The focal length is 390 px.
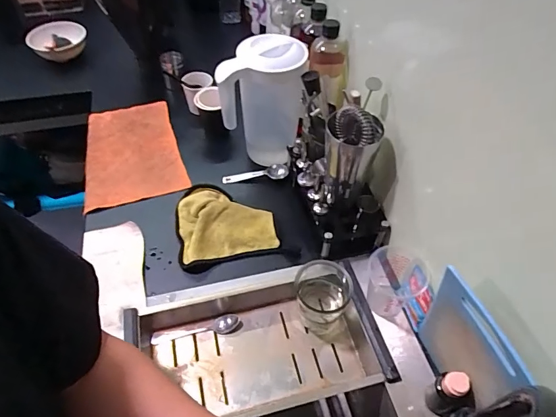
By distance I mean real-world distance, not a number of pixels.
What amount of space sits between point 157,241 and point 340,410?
456 millimetres

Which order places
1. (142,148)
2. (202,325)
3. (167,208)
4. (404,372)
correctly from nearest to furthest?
(404,372) < (202,325) < (167,208) < (142,148)

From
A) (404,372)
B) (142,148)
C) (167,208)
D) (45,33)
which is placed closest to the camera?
(404,372)

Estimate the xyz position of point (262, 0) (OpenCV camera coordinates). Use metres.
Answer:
(-0.039, -0.512, 0.961)

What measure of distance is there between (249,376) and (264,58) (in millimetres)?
516

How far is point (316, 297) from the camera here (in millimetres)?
673

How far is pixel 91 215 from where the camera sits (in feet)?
2.387

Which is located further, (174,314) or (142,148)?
(142,148)

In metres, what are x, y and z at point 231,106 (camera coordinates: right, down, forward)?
(-0.082, -0.182, 0.697)

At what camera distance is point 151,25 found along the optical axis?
0.942 metres

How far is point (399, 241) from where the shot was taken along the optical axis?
687 millimetres

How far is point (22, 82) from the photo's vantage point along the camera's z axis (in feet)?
3.715

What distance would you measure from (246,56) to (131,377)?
20.10 inches

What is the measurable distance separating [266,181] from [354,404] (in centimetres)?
45.6

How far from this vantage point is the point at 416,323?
61.7 cm

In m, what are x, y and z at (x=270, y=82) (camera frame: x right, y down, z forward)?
(-0.013, -0.205, 0.637)

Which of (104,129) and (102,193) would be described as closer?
(102,193)

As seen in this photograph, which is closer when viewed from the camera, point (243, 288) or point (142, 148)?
point (243, 288)

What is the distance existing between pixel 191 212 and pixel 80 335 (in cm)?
37.9

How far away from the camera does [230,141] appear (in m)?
0.835

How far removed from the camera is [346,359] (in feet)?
2.083

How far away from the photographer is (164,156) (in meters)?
0.826

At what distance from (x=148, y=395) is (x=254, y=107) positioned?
512 mm
